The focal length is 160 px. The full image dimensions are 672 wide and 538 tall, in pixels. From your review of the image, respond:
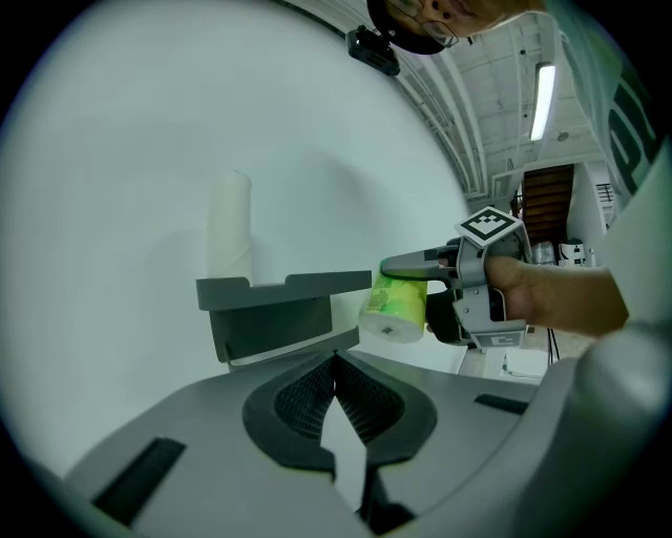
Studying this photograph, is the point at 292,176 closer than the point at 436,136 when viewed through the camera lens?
Yes

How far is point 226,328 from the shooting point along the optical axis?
0.158 meters

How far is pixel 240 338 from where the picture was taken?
0.168 m

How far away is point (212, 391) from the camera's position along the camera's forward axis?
46 mm

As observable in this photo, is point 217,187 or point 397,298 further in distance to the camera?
point 397,298

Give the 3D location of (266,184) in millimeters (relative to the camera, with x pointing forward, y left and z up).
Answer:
(200, 101, 120)

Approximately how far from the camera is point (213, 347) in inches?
5.76

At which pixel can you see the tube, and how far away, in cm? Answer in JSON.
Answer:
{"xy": [228, 226], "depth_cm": 11.5}

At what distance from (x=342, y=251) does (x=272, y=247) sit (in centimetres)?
12.2

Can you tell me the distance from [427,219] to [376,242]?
39.6 centimetres

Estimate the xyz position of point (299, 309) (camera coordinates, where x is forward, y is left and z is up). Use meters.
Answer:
(0.222, 0.053, -0.060)

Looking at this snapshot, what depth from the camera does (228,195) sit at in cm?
11.2

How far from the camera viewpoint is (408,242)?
441 mm

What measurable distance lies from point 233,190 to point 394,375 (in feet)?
0.570

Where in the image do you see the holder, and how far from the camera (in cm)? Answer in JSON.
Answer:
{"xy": [284, 311], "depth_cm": 20.6}

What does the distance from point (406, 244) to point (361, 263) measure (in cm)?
20.4

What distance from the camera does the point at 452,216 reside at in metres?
0.939

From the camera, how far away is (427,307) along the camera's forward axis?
208mm
